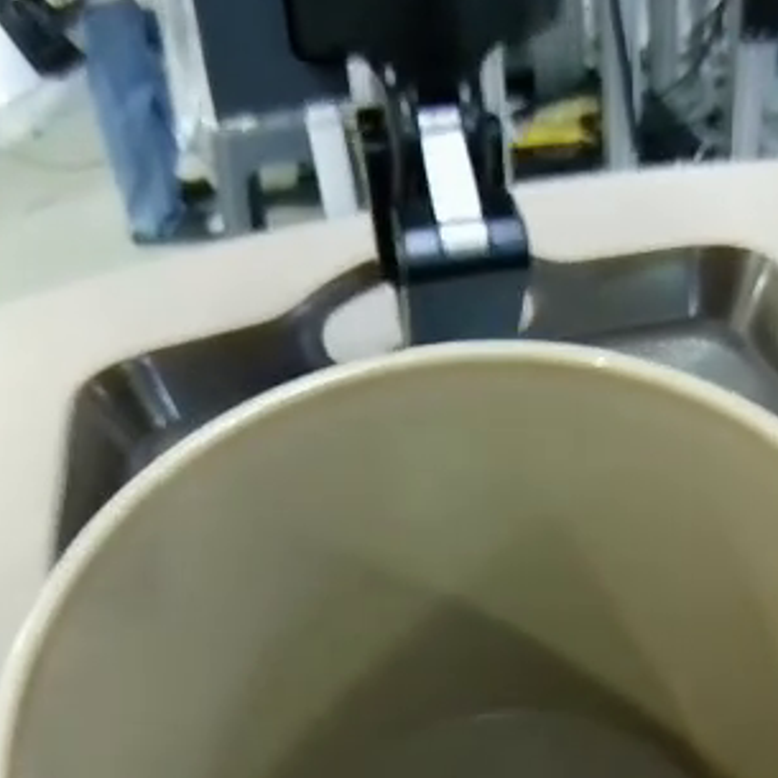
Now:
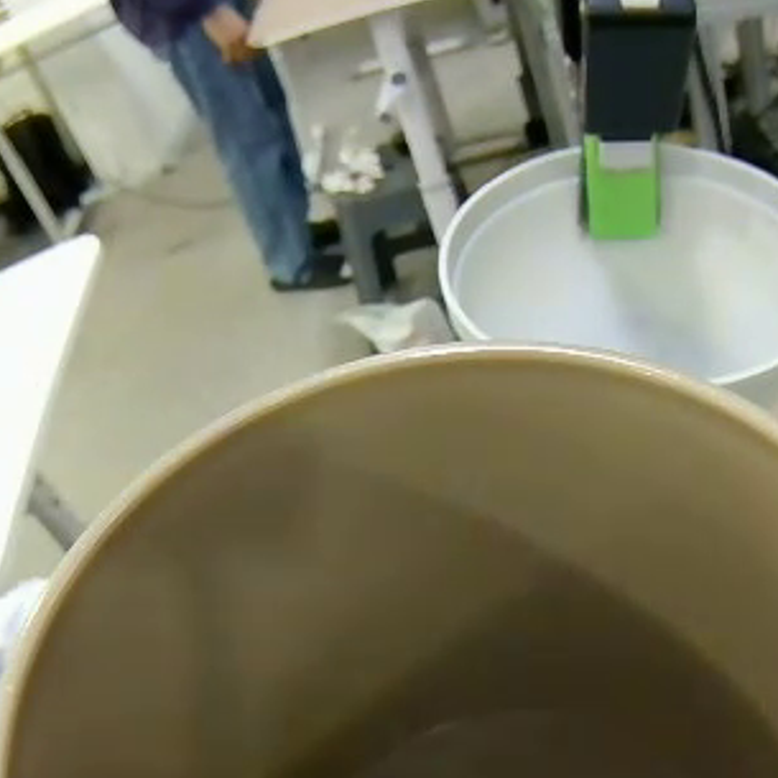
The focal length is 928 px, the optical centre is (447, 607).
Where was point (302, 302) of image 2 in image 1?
[165, 253]
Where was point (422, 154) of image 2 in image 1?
hidden
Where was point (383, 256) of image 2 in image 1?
[257, 204]
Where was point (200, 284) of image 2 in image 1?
[60, 240]
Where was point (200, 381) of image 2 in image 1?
hidden
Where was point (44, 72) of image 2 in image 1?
out of view
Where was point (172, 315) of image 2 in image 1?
[27, 269]
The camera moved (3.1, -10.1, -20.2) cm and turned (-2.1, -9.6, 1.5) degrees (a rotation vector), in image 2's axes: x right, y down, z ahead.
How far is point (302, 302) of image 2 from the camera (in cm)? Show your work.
Same point in image 1: (165, 253)
Lens distortion: too large to triangulate
Depth by eye ≈ 225.6 cm
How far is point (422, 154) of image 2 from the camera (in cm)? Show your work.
Same point in image 1: hidden, so can't triangulate
Depth by eye ≈ 165.0 cm
